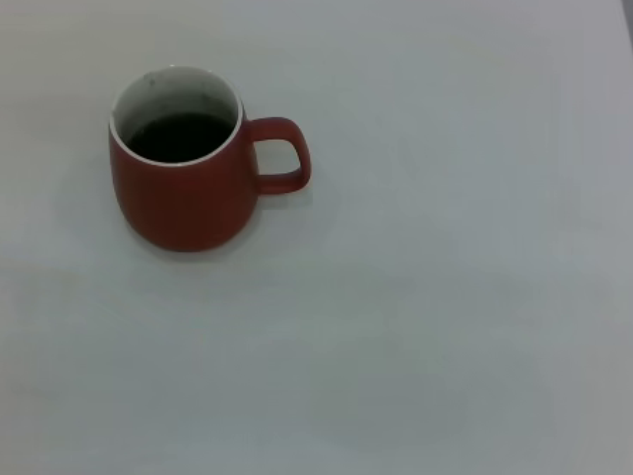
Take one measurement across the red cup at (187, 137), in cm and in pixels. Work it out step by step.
Actual size ≈ 11.2 cm
Edge pixels: (144, 76), (246, 222)
Size in the image = √((246 − 144)² + (222 − 76)²) = 178 px
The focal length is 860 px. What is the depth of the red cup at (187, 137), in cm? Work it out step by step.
Depth = focal length × actual size ÷ size in the image = 860 × 11.2 ÷ 178 = 54.1 cm
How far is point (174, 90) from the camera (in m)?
0.56
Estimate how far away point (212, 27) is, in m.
0.68
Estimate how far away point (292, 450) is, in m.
0.51
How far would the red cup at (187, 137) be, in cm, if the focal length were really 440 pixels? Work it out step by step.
Depth = focal length × actual size ÷ size in the image = 440 × 11.2 ÷ 178 = 27.7 cm
